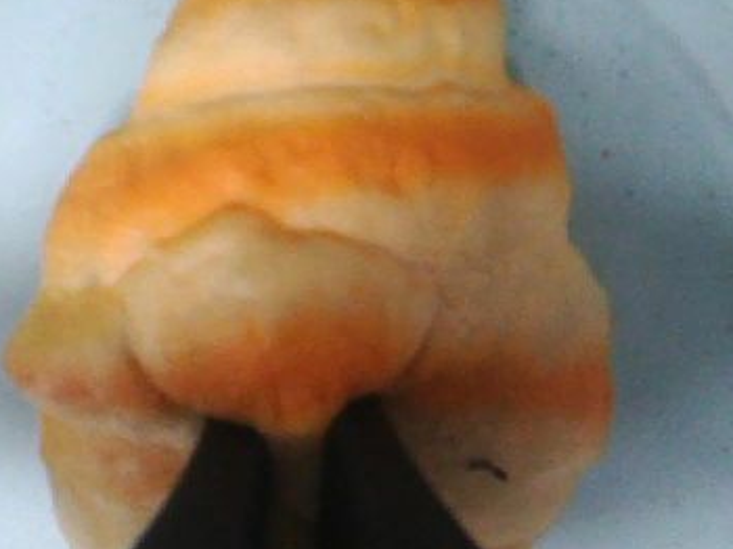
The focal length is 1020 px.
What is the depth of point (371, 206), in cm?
10.8
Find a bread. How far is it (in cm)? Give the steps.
Location: (319, 221)
Endpoints: (23, 388), (567, 179)
Apparent span = √((567 − 23)² + (388 − 179)²) = 583 px
Real span ≈ 6.7 cm
Depth = focal length × real span ÷ apparent span = 1020 × 6.7 ÷ 583 = 11.7 cm
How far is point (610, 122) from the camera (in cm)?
15.6
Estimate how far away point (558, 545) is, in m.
0.162
